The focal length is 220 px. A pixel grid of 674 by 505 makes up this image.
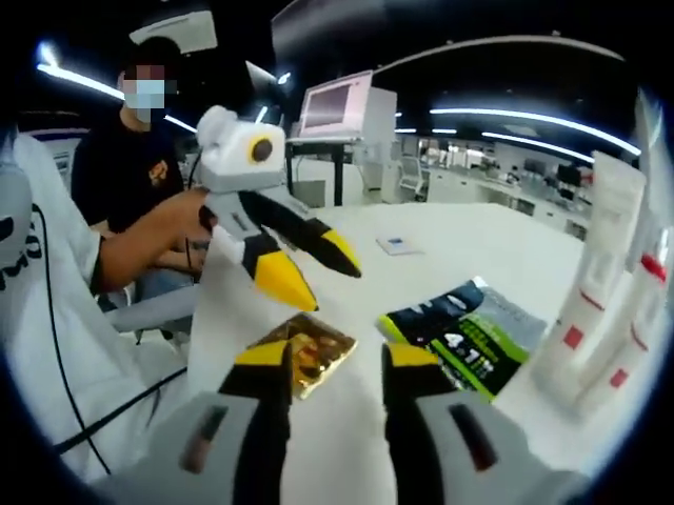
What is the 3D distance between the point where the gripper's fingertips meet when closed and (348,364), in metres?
0.035

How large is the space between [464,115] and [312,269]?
6.147 meters

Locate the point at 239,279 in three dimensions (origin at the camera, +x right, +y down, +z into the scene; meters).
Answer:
(-0.113, 0.034, 0.242)

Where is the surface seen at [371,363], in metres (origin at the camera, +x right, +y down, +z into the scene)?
(0.026, 0.084, 0.149)

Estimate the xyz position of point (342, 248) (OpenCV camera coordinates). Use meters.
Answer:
(0.006, -0.002, 0.187)

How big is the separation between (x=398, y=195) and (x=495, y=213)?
3.181m

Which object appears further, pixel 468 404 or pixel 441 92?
pixel 441 92

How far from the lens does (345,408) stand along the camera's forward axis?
0.115m

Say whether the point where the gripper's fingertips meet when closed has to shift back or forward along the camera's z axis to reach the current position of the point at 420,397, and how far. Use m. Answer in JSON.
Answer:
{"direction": "back", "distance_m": 0.069}

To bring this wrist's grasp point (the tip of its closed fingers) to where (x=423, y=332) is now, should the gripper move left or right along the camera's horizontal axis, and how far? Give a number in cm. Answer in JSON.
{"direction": "right", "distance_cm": 6.3}

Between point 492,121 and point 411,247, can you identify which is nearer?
point 411,247

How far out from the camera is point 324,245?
192 millimetres

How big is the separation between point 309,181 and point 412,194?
86.20 inches

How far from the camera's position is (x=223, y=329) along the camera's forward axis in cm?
16.7

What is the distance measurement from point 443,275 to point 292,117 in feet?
4.695

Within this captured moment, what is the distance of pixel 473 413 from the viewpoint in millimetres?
44

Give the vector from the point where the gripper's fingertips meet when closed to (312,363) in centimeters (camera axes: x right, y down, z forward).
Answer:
(-2.8, 2.5, 1.6)

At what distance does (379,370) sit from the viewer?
14.3 cm

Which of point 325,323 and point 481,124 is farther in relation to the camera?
point 481,124

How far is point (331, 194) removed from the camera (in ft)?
6.753

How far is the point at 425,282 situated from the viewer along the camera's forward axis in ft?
0.821

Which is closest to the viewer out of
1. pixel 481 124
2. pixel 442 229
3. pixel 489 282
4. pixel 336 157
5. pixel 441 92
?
pixel 489 282

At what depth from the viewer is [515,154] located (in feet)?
11.675

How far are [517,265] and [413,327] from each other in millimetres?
285

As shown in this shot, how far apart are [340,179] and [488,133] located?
5.512m

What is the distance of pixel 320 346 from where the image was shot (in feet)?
0.520

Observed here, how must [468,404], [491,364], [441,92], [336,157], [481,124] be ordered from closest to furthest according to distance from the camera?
[468,404], [491,364], [336,157], [441,92], [481,124]
